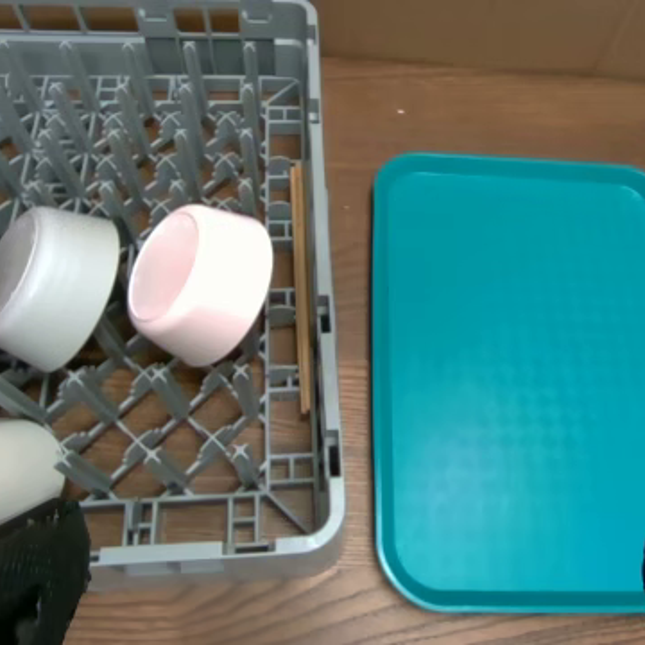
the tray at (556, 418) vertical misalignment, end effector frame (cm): down: 20.8
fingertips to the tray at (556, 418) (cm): 41.5
